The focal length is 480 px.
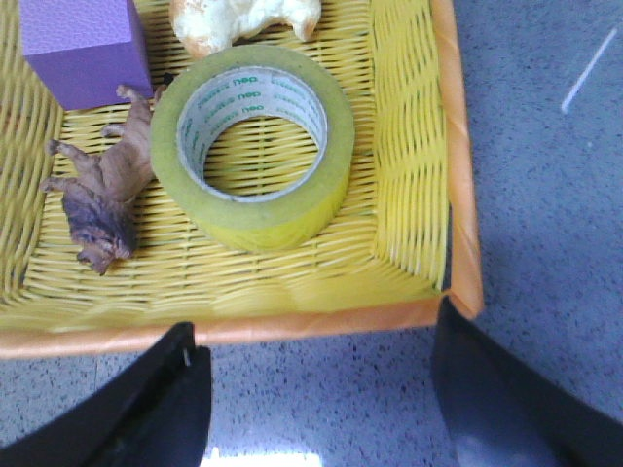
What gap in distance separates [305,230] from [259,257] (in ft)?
0.122

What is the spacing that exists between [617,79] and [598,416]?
0.328m

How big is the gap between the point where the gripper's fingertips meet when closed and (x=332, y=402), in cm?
16.7

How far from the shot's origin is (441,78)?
0.256m

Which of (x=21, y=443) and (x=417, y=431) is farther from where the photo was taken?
(x=417, y=431)

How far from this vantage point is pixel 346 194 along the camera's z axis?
11.33 inches

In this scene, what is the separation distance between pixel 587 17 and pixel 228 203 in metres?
0.292

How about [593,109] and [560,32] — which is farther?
[560,32]

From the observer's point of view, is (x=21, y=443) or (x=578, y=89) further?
(x=578, y=89)

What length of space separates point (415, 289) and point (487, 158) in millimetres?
121

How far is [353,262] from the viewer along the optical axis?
281mm

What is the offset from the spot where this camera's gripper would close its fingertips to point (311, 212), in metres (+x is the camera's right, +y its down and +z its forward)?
(-0.002, -0.037, 0.132)

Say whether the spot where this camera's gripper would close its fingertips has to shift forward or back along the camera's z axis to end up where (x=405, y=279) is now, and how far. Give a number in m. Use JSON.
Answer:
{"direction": "forward", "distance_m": 0.131}

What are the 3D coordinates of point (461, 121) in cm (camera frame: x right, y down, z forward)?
(7.8, -5.1, 24.5)

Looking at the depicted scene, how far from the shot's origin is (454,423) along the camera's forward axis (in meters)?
0.102

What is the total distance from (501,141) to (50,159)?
29.5cm

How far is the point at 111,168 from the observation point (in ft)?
0.915

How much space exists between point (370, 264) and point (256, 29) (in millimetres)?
178

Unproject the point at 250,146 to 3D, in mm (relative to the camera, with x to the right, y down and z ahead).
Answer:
(-38, -50, 313)

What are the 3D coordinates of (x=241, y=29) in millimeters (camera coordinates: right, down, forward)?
(-44, -128, 321)

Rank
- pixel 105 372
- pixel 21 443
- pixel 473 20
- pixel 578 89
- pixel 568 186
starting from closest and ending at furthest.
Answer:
pixel 21 443
pixel 105 372
pixel 568 186
pixel 578 89
pixel 473 20

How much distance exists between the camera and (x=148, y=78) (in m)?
0.315

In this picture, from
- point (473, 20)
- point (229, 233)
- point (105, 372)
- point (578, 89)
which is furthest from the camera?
point (473, 20)

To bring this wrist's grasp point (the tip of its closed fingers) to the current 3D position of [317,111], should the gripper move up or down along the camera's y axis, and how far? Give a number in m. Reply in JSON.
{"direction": "up", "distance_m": 0.093}

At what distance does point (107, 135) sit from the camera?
31.7 centimetres

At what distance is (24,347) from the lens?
22.1 centimetres

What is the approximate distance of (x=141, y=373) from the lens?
88 millimetres
